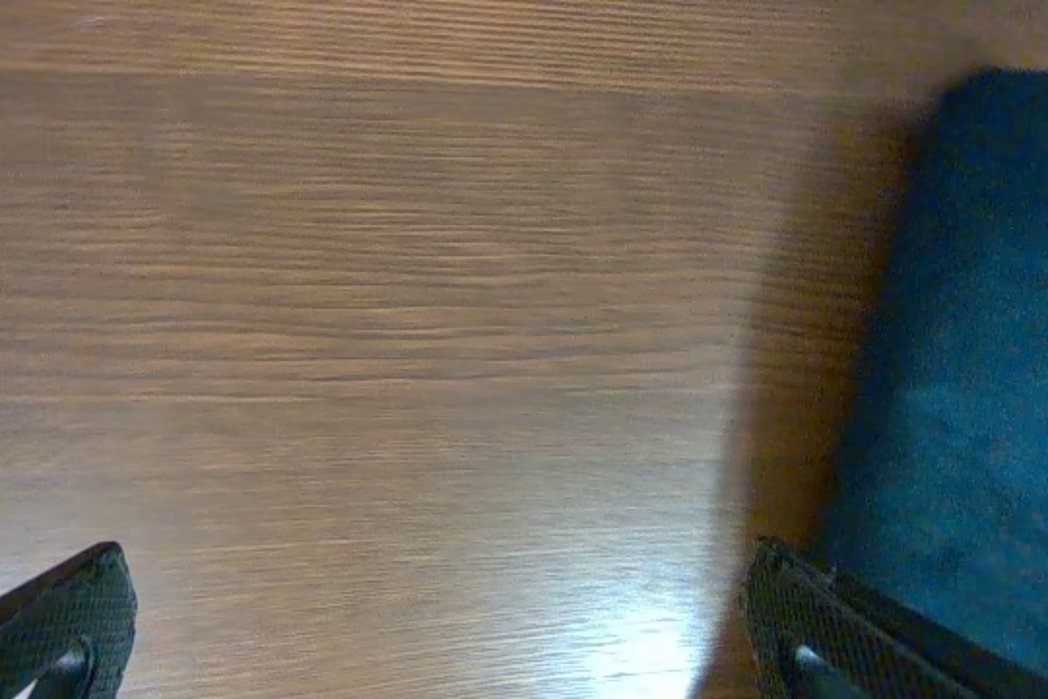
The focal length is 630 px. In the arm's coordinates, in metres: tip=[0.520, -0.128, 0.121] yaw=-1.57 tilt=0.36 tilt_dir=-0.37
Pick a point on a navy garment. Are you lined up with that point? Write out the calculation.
Navy garment: at (942, 525)
Spot straight below the gripper: (390, 404)
Offset right in the image ≈ 0.184 m
Offset up in the image ≈ -0.037 m
Image right, in the arm's axes = (cos(yaw), sin(yaw)) = (cos(-1.57), sin(-1.57)) = (0.001, -1.000)
Image up, in the arm's axes = (-sin(yaw), cos(yaw)) = (1.000, 0.001)
Move = offset right · image right + offset up · image up = 0.184 · (0.001, -1.000) + (-0.037) · (1.000, 0.001) = (-0.037, -0.184) m
New position = tip + move = (0.520, -0.128) + (-0.037, -0.184) = (0.483, -0.312) m
Distance to move = √((-0.037)² + (-0.184)²) = 0.188 m
Lined up (within 0.02 m)? 0.188 ≥ 0.02, so no
